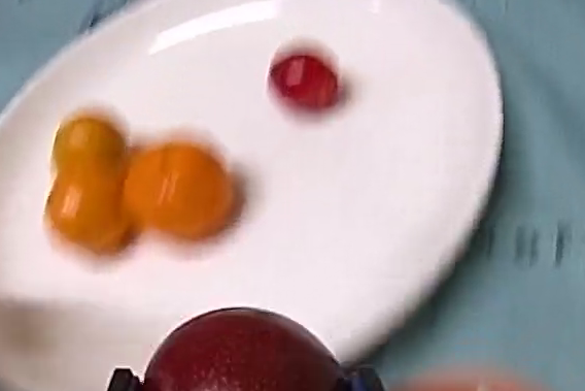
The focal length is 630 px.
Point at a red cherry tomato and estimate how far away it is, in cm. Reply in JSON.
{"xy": [300, 75], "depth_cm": 26.7}
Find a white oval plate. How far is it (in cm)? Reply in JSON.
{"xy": [363, 206], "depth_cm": 24.1}
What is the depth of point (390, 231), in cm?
22.8
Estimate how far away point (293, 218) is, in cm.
25.2
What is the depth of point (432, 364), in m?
0.199
